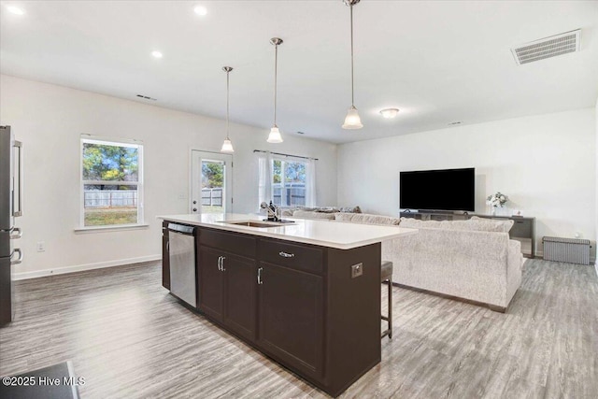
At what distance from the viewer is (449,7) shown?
245 cm

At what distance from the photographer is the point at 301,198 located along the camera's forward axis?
820cm

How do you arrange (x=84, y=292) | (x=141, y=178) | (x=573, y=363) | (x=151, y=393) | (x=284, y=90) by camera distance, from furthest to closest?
(x=141, y=178) → (x=284, y=90) → (x=84, y=292) → (x=573, y=363) → (x=151, y=393)

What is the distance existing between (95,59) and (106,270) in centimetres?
305

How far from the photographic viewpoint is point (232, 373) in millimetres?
2051

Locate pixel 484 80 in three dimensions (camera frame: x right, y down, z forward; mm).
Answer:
(2474, -1583, 3973)

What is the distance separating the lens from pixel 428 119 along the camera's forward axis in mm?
6016

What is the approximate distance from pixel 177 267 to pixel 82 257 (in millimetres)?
2450

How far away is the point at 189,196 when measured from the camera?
5.80 m

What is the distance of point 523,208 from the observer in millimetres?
5922

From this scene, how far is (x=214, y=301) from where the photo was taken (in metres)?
2.72

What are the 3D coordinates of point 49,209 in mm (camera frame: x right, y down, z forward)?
(-3622, 150, 4332)

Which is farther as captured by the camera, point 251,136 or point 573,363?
point 251,136

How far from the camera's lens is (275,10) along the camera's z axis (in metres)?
2.53

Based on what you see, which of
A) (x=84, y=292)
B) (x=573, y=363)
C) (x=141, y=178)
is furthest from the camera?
(x=141, y=178)

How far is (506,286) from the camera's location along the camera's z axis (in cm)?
307

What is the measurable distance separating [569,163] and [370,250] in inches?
223

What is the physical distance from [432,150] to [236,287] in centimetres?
630

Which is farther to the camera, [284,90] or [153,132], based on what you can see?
[153,132]

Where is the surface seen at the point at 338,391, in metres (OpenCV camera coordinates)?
(0.24, 1.17, 1.82)

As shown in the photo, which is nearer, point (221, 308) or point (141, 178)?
point (221, 308)

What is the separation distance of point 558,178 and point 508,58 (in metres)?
3.53

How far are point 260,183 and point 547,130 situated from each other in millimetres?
5882
